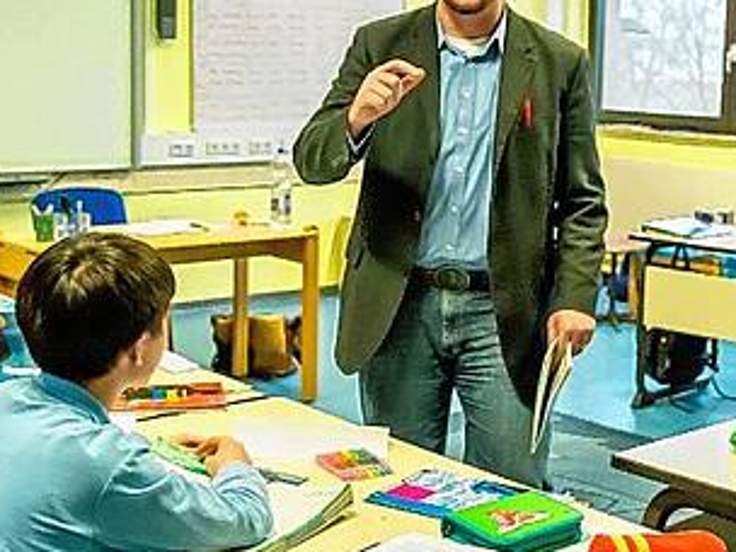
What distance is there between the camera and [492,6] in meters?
2.55

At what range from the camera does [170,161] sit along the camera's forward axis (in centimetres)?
693

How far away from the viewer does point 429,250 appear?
256 cm

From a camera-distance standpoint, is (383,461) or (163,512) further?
(383,461)

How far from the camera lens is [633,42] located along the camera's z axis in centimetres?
822

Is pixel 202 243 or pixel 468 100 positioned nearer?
pixel 468 100

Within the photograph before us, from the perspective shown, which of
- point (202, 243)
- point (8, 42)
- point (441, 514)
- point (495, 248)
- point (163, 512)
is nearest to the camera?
point (163, 512)

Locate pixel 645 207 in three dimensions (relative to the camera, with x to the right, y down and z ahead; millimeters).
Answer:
(1513, -377, 7606)

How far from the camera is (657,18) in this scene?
8025 millimetres

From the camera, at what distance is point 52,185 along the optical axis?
21.7 feet

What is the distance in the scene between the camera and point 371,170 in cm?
259

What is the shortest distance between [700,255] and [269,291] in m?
2.60

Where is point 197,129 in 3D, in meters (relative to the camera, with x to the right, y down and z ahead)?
(-0.83, -0.72, 7.00)

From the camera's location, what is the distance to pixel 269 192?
7.27 m

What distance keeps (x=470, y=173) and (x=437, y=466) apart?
610 millimetres

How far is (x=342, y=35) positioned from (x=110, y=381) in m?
5.79

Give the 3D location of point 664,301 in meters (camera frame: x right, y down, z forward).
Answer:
(1.16, 0.10, 5.44)

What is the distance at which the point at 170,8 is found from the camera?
22.3ft

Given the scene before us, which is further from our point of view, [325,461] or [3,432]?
[325,461]

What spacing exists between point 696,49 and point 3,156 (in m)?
3.78

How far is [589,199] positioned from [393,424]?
56cm

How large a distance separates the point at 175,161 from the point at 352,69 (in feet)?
14.3

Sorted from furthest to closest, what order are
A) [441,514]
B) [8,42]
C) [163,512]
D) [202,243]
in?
1. [8,42]
2. [202,243]
3. [441,514]
4. [163,512]
